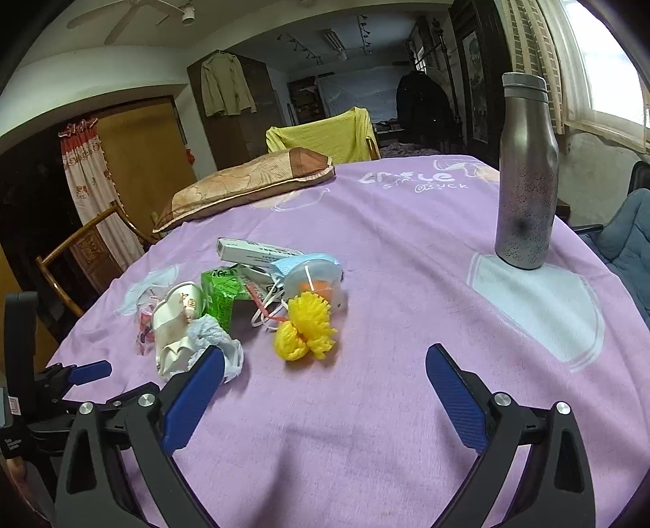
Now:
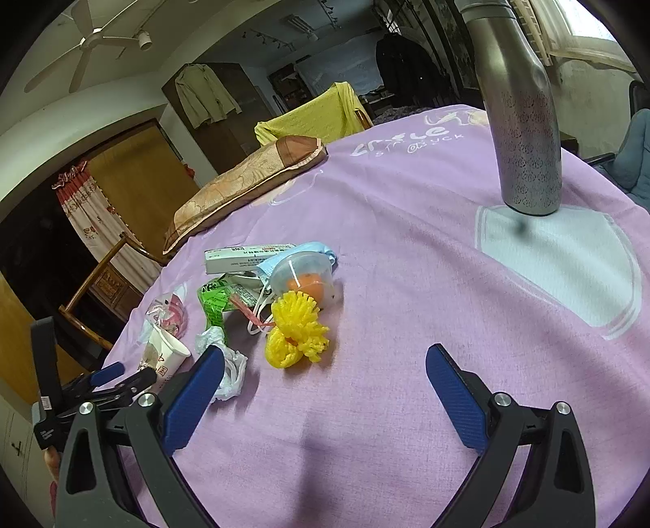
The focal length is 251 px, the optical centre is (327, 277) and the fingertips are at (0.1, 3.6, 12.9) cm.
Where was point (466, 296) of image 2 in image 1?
[456, 322]
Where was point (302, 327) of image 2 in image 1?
[316, 325]
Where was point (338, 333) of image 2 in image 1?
[341, 336]
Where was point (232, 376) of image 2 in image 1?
[235, 361]
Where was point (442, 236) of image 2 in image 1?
[441, 270]
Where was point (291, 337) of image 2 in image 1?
[303, 333]
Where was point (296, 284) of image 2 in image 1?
[310, 287]
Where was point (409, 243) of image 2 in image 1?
[410, 270]
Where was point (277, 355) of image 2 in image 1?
[287, 347]
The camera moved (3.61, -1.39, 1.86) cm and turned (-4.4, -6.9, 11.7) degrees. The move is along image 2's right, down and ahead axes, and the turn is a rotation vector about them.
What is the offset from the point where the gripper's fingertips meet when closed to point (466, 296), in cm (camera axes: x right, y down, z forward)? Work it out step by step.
Match in image 1: (456, 322)
Lens distortion: too large to triangulate
Depth ≈ 15.1 cm
Right of the camera ≈ 9.4 cm
Down from the camera ≈ 1.2 cm
Offset = (right, down, depth) − fingertips = (9.4, 1.2, 15.1) − (0.1, 3.6, 12.9) = (9.3, -2.4, 2.2) cm
Would closing now pinch that exact spot? no
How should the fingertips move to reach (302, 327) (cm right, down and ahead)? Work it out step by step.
Match in image 1: (316, 325)
Lens distortion: small
Corrected for the turn = (316, 325) rotated by (4.4, 6.9, -11.7) degrees = (354, 304)
Parallax in x = 354 − 302 = 52 px
Pixels from centre = 354 − 327 = 27 px
Depth = (focal length × move right − pixels from centre × move ahead) ÷ parallax = (251 × 3.61 − 27 × 1.86) ÷ 52 = (906.11 − 50.22) ÷ 52 = 855.89 ÷ 52 = 16.5 cm
Right of the camera = (x − centre x) × depth ÷ focal length = (302 − 327) × 16.5 ÷ 251 = -1.6 cm
Down from the camera = (y − centre y) × depth ÷ focal length = (327 − 277) × 16.5 ÷ 251 = 3.3 cm
Offset = (right, down, depth) − fingertips = (-1.6, 3.3, 16.5) − (0.1, 3.6, 12.9) = (-1.7, -0.3, 3.6) cm
Would closing now pinch that exact spot? no
